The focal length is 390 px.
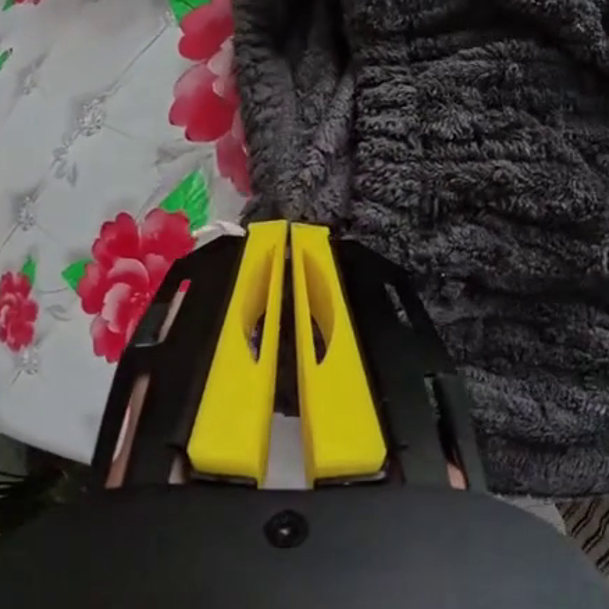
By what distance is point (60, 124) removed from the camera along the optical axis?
1.042 feet

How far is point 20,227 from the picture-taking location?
344 millimetres

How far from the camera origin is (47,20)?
30.8cm

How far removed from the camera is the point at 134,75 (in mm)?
293

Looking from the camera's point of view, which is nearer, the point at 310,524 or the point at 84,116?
the point at 310,524

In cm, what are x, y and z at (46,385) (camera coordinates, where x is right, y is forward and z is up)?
(-26.1, 35.0, -9.4)

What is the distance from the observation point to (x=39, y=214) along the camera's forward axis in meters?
0.34

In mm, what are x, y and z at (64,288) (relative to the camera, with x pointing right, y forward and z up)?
(-230, 335, 7)

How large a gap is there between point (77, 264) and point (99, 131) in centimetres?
12.8

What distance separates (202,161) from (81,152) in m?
0.14

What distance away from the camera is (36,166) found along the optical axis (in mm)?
331

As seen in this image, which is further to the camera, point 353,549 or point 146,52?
point 146,52

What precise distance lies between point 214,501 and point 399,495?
29 mm

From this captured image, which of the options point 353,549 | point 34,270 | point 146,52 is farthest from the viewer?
point 34,270

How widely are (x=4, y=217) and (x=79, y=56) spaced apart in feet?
0.64

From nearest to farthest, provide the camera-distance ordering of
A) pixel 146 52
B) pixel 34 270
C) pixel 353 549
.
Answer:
pixel 353 549
pixel 146 52
pixel 34 270

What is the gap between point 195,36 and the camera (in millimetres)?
276

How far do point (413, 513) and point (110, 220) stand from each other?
33.8 centimetres

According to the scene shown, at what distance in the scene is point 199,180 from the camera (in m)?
0.29

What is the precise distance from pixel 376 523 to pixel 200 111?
31.3 centimetres

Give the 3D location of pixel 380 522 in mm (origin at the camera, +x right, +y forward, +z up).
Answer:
(12, 56, -34)

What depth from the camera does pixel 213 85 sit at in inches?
11.02

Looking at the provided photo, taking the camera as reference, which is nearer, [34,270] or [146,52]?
[146,52]
